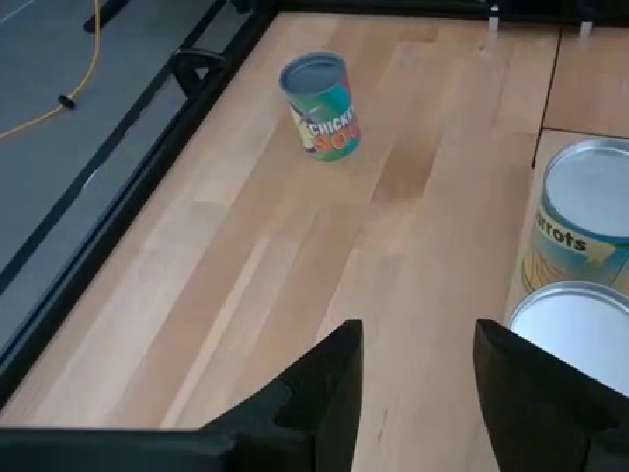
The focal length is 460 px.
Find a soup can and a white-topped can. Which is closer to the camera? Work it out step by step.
Soup can: pixel (318, 104), depth ≈ 42.3 cm
White-topped can: pixel (588, 353), depth ≈ 20.1 cm
Depths: 20.1 < 42.3
Answer: white-topped can
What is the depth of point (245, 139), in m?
0.524
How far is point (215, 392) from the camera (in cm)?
36.4
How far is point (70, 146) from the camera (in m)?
2.104
